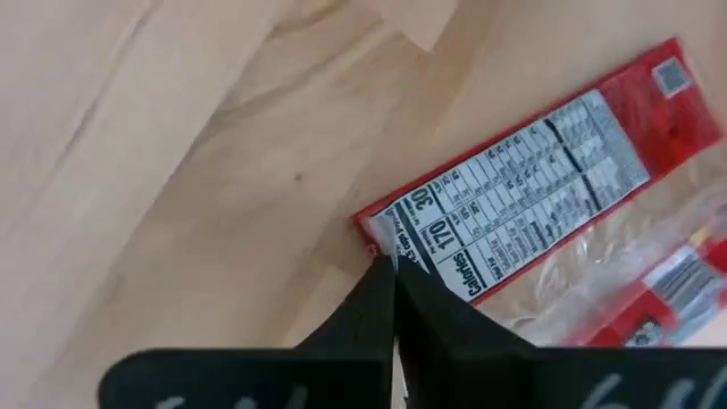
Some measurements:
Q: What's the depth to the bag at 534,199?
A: 12.7 cm
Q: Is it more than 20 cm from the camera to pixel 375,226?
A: No
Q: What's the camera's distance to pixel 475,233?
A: 12.0 cm
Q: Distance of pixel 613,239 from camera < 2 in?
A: No
